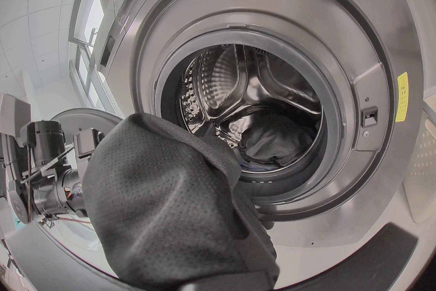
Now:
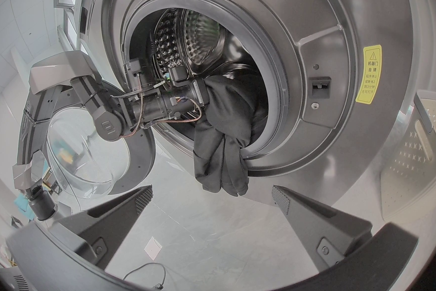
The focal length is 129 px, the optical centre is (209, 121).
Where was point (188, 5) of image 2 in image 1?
[256, 43]
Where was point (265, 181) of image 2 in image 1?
[306, 222]
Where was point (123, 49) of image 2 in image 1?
[155, 86]
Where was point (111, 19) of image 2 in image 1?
[144, 52]
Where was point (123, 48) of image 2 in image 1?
[156, 85]
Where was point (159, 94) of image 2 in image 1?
moved
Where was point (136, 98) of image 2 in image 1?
moved
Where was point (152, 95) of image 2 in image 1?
moved
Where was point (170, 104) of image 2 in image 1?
moved
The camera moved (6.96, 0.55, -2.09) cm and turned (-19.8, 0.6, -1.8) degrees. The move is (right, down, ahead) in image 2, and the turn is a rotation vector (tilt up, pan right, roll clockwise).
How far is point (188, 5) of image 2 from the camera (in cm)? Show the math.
Match in image 1: (256, 43)
Lens distortion: too large to triangulate
Depth ≈ 10.1 cm
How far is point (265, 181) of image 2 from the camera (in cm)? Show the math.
Match in image 1: (306, 222)
Lens distortion: too large to triangulate
Depth ≈ 27.7 cm
